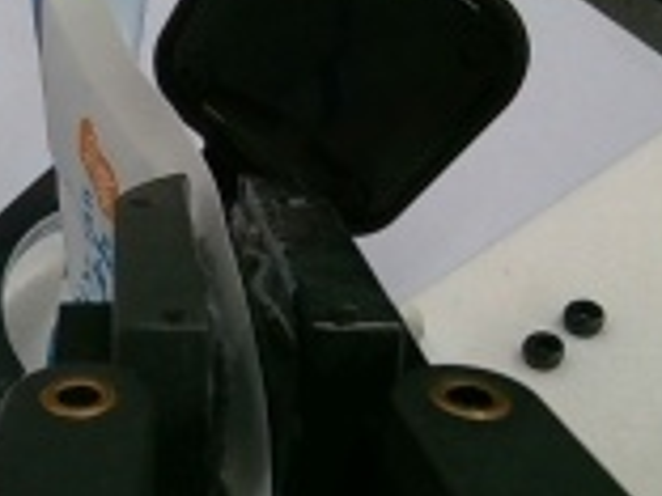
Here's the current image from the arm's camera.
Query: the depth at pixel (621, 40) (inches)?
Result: Approximately 19in.
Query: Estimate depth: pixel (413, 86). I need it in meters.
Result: Approximately 0.21m.
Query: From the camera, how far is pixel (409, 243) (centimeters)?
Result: Approximately 37cm.
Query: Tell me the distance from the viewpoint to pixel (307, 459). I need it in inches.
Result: Approximately 3in.
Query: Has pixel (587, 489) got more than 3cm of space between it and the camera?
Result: Yes.
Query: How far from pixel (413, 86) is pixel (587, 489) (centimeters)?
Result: Approximately 15cm.
